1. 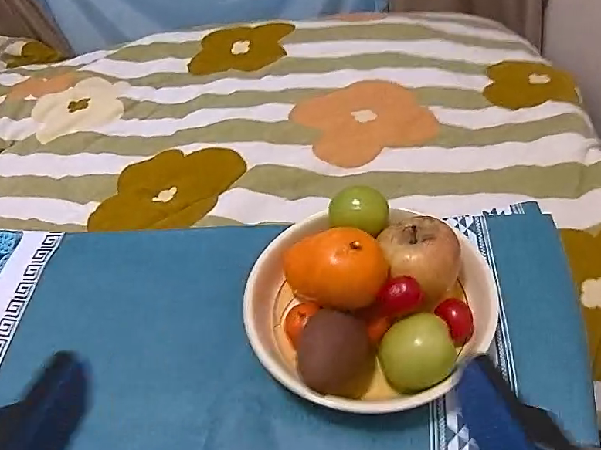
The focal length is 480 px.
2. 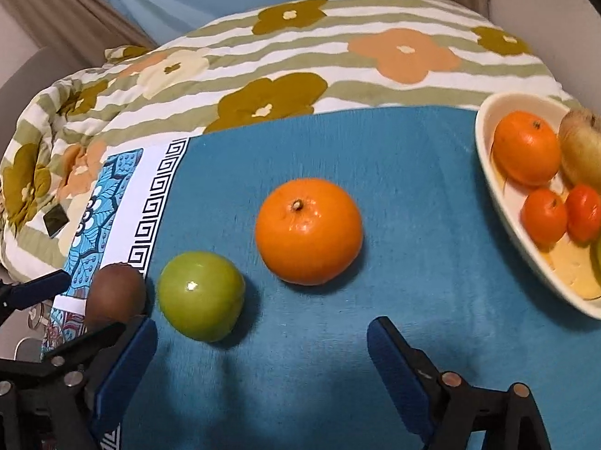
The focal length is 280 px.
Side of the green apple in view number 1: right.
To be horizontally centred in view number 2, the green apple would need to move right.
